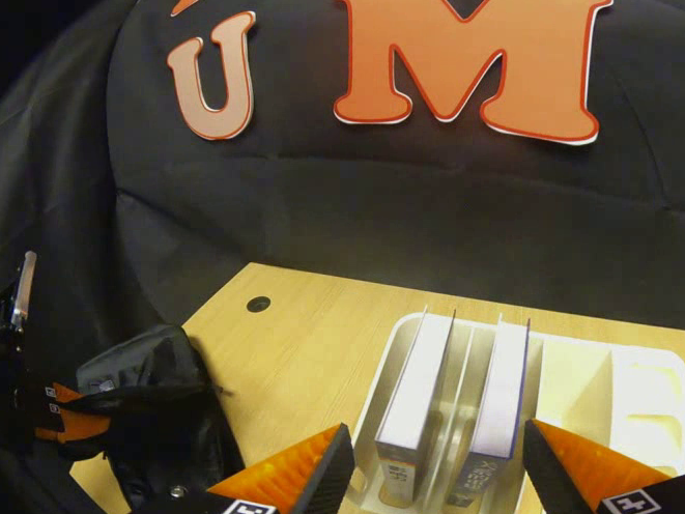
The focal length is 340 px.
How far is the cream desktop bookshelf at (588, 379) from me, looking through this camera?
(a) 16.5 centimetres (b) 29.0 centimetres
(b) 29.0 centimetres
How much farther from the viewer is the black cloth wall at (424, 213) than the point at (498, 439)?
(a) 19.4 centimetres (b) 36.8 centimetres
(b) 36.8 centimetres
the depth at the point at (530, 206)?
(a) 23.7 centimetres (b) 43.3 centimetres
(b) 43.3 centimetres
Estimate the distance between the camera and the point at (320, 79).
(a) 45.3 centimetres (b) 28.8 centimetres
(a) 45.3 centimetres
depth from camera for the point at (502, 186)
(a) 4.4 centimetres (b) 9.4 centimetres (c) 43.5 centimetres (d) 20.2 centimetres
(c) 43.5 centimetres
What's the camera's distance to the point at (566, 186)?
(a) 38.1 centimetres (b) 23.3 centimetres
(a) 38.1 centimetres
